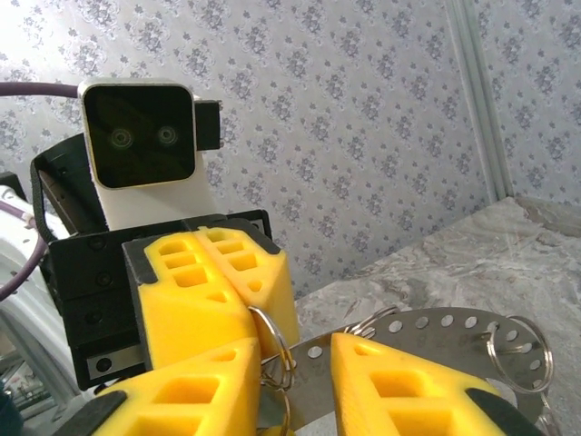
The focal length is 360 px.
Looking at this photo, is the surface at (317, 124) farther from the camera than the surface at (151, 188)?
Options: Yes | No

Yes

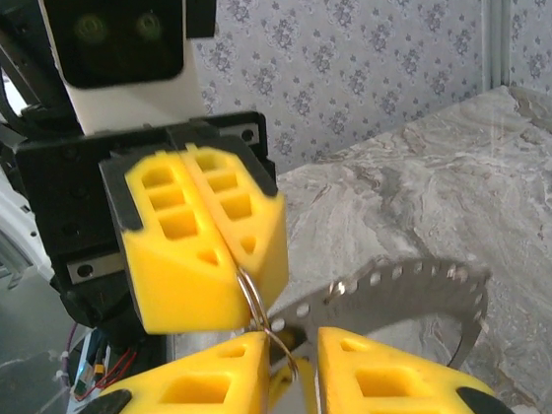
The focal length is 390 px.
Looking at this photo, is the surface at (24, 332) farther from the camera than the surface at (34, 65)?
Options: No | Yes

Yes

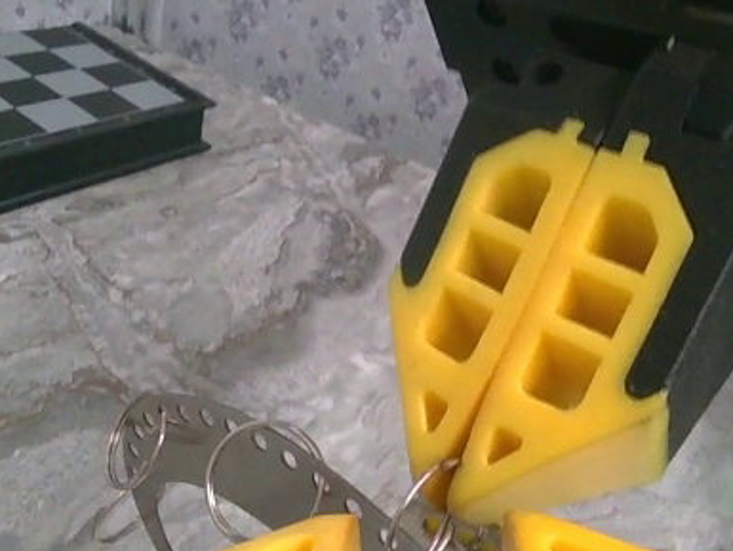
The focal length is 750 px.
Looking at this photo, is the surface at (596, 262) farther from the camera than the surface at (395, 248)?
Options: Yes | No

No

